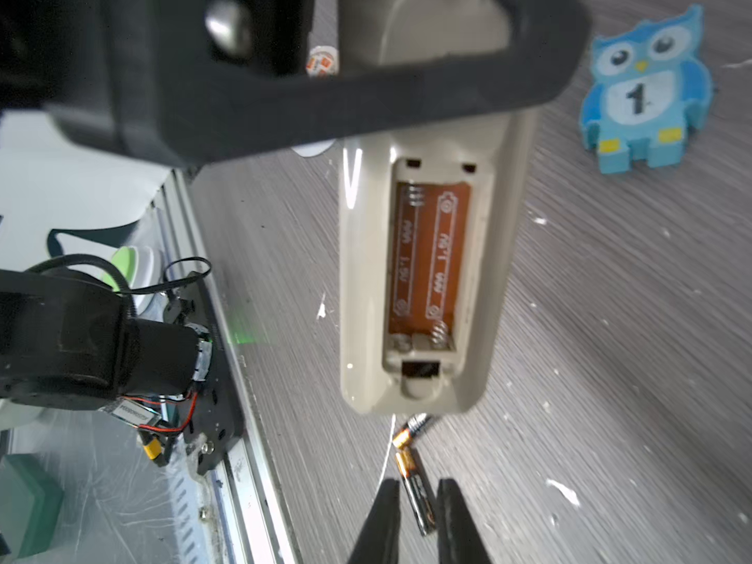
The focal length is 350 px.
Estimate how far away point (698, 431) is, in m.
0.148
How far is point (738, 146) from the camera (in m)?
0.162
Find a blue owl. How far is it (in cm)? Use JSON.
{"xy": [648, 97], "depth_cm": 17.0}
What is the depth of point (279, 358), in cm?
30.1
